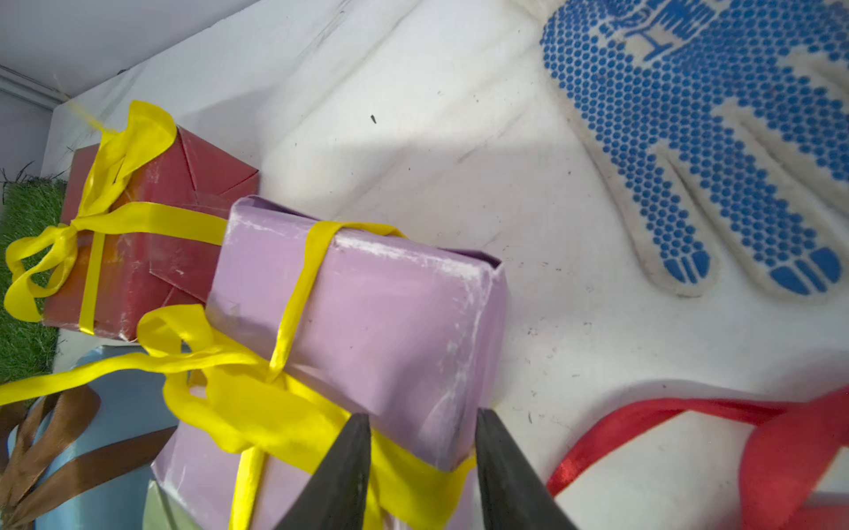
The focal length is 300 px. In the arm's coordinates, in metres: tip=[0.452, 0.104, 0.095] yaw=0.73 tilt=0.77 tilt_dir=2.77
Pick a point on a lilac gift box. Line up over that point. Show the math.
Lilac gift box: pixel (396, 348)
Going straight down, the gripper lands at: (421, 428)
Offset right in the picture ~ -0.008 m
Offset up in the picture ~ 0.023 m
Picture right, in the arm's axes = (cos(yaw), sin(yaw)) = (cos(0.73), sin(0.73)) = (0.745, 0.667)
Picture up, in the arm's axes = (-sin(yaw), cos(yaw)) = (-0.667, 0.745)
Move = offset right * picture right + offset up * picture up = -0.008 * (0.745, 0.667) + 0.023 * (-0.667, 0.745) = (-0.021, 0.012) m
Goal = tip + move = (0.452, 0.104) + (-0.021, 0.012) = (0.431, 0.116) m
Distance to move = sqrt((-0.021)**2 + 0.012**2) = 0.024 m
Lined up before moving (within 0.02 m)? 0.024 >= 0.02, so no
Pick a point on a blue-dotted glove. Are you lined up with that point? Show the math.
Blue-dotted glove: pixel (705, 91)
Going straight down, the gripper lands at: (421, 428)
Offset right in the picture ~ 0.113 m
Offset up in the picture ~ 0.129 m
Picture right, in the arm's axes = (cos(yaw), sin(yaw)) = (cos(0.73), sin(0.73)) = (0.745, 0.667)
Picture up, in the arm's axes = (-sin(yaw), cos(yaw)) = (-0.667, 0.745)
Move = offset right * picture right + offset up * picture up = 0.113 * (0.745, 0.667) + 0.129 * (-0.667, 0.745) = (-0.002, 0.171) m
Goal = tip + move = (0.452, 0.104) + (-0.002, 0.171) = (0.450, 0.275) m
Distance to move = sqrt((-0.002)**2 + 0.171**2) = 0.171 m
Lined up (within 0.02 m)? 0.171 >= 0.02, so no
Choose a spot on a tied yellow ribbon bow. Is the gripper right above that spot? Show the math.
Tied yellow ribbon bow: pixel (131, 148)
Going straight down, the gripper lands at: (421, 428)
Offset right in the picture ~ -0.199 m
Offset up in the picture ~ 0.133 m
Picture right, in the arm's axes = (cos(yaw), sin(yaw)) = (cos(0.73), sin(0.73)) = (0.745, 0.667)
Picture up, in the arm's axes = (-sin(yaw), cos(yaw)) = (-0.667, 0.745)
Move = offset right * picture right + offset up * picture up = -0.199 * (0.745, 0.667) + 0.133 * (-0.667, 0.745) = (-0.237, -0.034) m
Goal = tip + move = (0.452, 0.104) + (-0.237, -0.034) = (0.215, 0.070) m
Distance to move = sqrt((-0.237)**2 + (-0.034)**2) = 0.239 m
Lined up (within 0.02 m)? 0.239 >= 0.02, so no
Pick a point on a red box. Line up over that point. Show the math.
Red box: pixel (157, 271)
Going straight down, the gripper lands at: (421, 428)
Offset right in the picture ~ -0.186 m
Offset up in the picture ~ 0.061 m
Picture right, in the arm's axes = (cos(yaw), sin(yaw)) = (cos(0.73), sin(0.73)) = (0.745, 0.667)
Picture up, in the arm's axes = (-sin(yaw), cos(yaw)) = (-0.667, 0.745)
Move = offset right * picture right + offset up * picture up = -0.186 * (0.745, 0.667) + 0.061 * (-0.667, 0.745) = (-0.179, -0.079) m
Goal = tip + move = (0.452, 0.104) + (-0.179, -0.079) = (0.273, 0.025) m
Distance to move = sqrt((-0.179)**2 + (-0.079)**2) = 0.196 m
Lined up before moving (within 0.02 m)? 0.196 >= 0.02, so no
